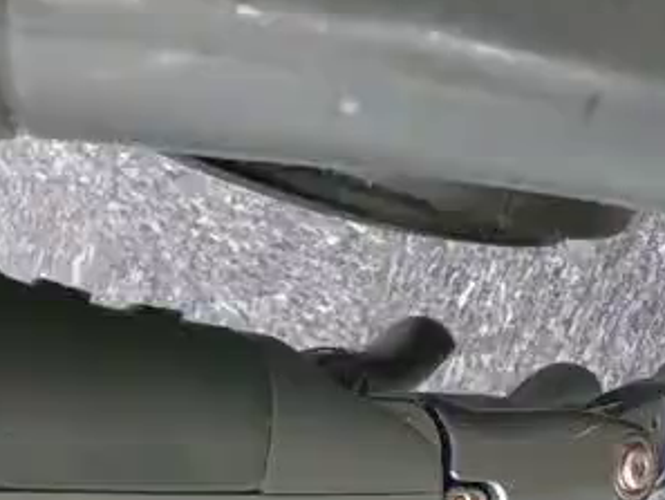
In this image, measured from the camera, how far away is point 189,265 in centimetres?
96.2

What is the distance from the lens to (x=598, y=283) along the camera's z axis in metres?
0.673

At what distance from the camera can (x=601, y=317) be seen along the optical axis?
67.1 cm

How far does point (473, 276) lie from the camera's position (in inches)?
29.37

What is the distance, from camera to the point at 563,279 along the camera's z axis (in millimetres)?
693

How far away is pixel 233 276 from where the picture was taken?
0.923 m

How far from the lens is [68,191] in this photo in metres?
1.087
